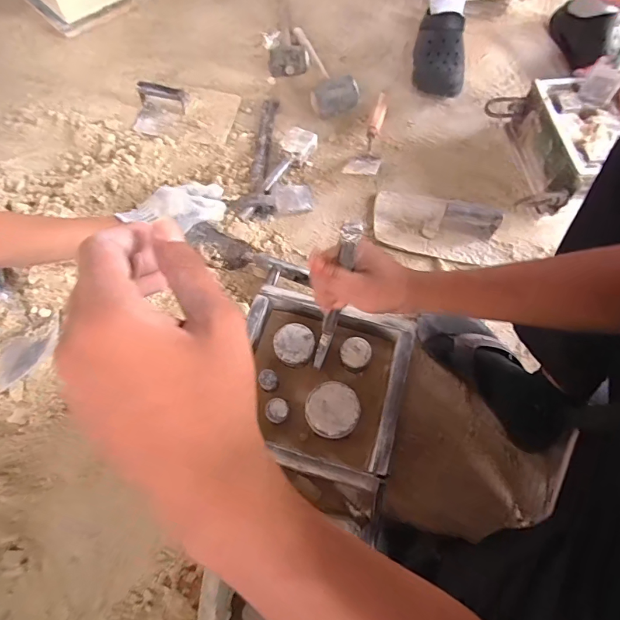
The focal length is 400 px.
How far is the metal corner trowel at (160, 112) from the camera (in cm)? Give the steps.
Edge pixels: (139, 98), (188, 98)
True size ≈ 10.7 cm
Size in pixels = 188 − 139 = 49 px
Distance = focal length × true size / size in pixels = 400 × 10.7 / 49 = 87.3 cm
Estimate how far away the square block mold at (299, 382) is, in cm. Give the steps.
Edge pixels: (305, 294), (305, 473)
True size ≈ 26.3 cm
Size in pixels = 473 − 294 = 179 px
Distance = focal length × true size / size in pixels = 400 × 26.3 / 179 = 58.8 cm
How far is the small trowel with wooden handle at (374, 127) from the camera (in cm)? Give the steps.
Edge pixels: (386, 95), (346, 174)
True size ≈ 19.0 cm
Size in pixels = √((386 − 346)² + (174 − 95)²) = 89 px
Distance = focal length × true size / size in pixels = 400 × 19.0 / 89 = 85.4 cm
